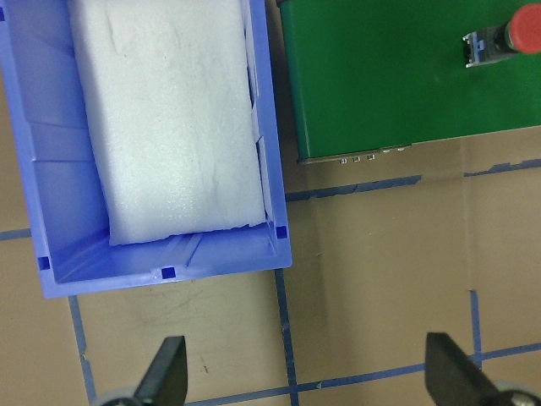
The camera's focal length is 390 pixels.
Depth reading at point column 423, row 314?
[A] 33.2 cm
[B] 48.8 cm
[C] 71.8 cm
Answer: B
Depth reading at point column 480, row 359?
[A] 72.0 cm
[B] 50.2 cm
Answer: B
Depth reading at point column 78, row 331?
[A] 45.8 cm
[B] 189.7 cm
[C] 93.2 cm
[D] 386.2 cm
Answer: A
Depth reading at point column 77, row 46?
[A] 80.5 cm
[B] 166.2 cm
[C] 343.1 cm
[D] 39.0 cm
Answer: D
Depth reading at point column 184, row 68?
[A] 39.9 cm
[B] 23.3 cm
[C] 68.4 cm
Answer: A
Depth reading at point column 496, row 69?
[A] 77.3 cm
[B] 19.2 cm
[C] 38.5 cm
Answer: C
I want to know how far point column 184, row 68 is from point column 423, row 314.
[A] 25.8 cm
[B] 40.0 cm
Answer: B
